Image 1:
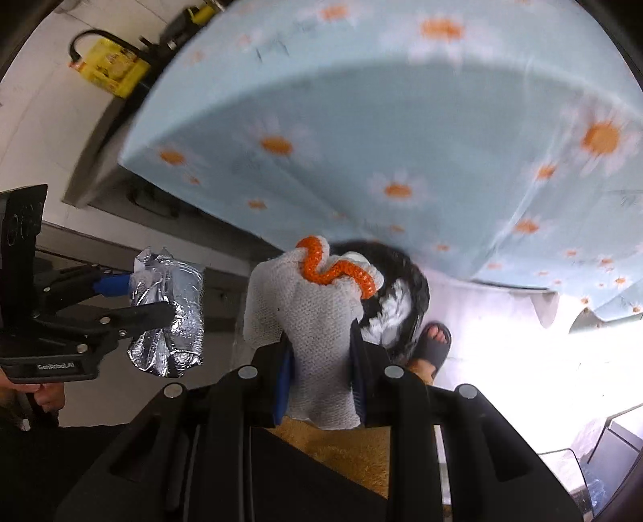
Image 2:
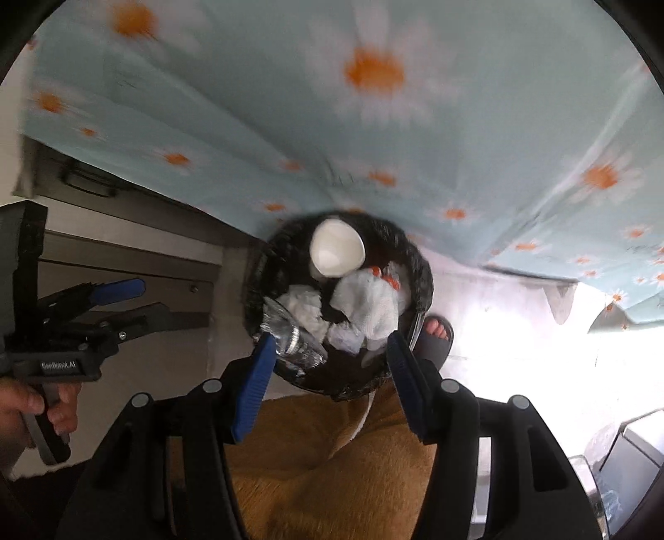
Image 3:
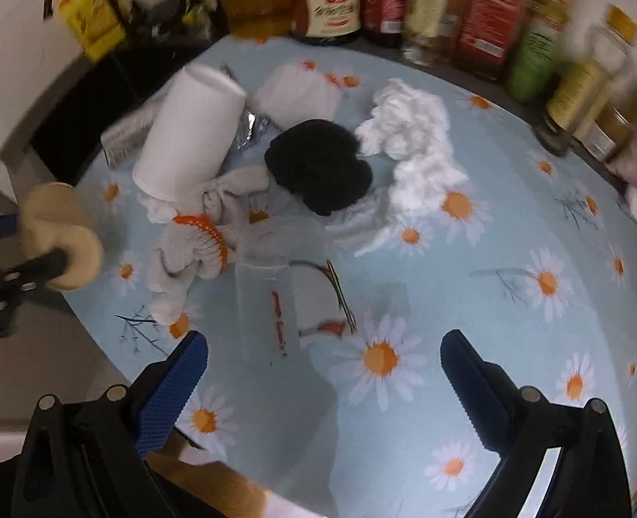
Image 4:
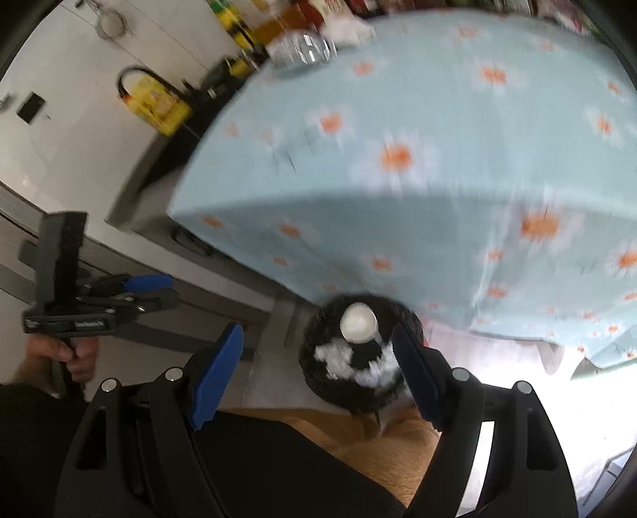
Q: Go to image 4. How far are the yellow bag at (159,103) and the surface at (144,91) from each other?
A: 8.0 centimetres
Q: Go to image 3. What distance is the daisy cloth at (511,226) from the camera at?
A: 20.2 centimetres
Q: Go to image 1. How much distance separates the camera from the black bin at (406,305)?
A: 39.7 centimetres
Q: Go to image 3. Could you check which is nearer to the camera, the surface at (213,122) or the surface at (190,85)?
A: the surface at (190,85)
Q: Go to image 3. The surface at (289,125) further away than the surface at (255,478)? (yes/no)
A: yes
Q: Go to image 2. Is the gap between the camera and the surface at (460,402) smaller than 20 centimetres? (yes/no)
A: yes
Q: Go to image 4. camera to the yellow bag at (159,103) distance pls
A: 53.6 centimetres
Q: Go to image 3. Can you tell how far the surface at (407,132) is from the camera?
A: 19.8 centimetres
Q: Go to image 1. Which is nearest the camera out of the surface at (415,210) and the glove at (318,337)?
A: the glove at (318,337)
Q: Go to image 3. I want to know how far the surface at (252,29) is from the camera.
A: 31.0 centimetres
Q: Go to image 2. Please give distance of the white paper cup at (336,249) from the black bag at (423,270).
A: 11.6 centimetres
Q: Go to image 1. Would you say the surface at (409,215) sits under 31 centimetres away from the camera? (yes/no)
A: yes
